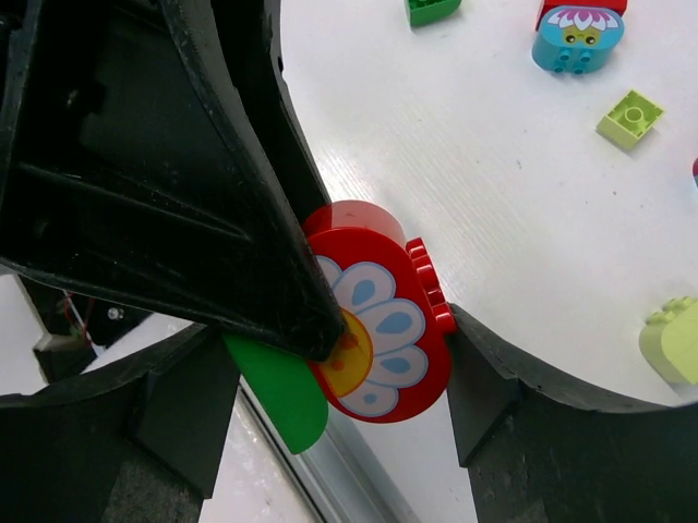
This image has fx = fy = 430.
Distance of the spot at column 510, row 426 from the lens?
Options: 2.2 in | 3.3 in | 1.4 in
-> 3.3 in
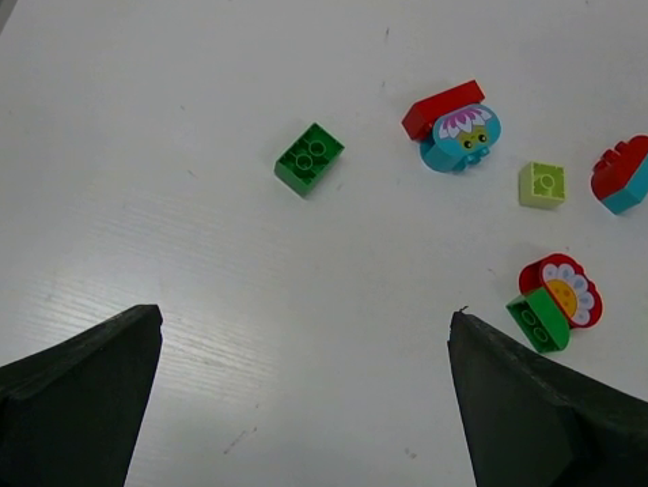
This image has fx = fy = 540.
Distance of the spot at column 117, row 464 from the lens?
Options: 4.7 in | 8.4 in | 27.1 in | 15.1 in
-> 4.7 in
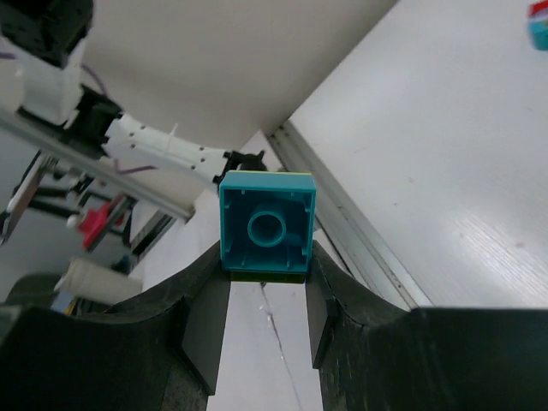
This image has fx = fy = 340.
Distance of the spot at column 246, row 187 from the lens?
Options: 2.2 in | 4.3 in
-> 4.3 in
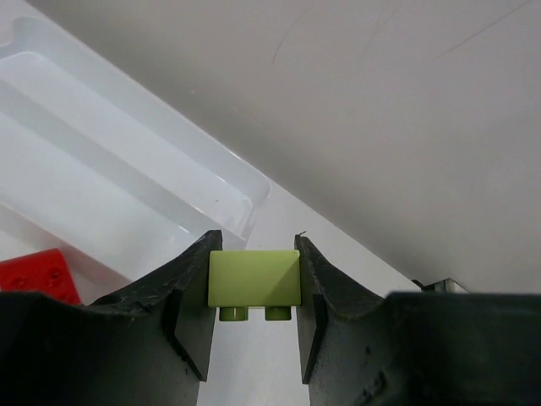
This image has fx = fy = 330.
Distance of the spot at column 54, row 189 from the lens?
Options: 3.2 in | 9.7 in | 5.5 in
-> 9.7 in
